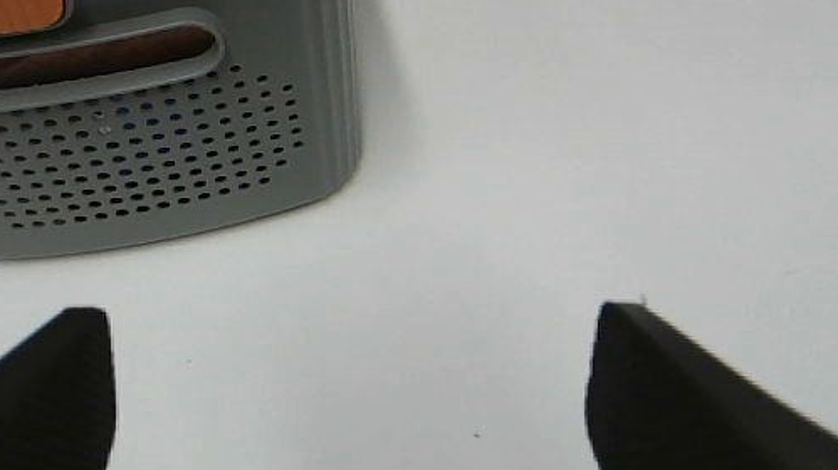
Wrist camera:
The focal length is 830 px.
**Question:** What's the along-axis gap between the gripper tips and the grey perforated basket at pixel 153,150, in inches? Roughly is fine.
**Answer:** 10 in or so.

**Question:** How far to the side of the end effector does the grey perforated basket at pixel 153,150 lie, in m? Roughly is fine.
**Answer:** Maybe 0.09 m to the left.

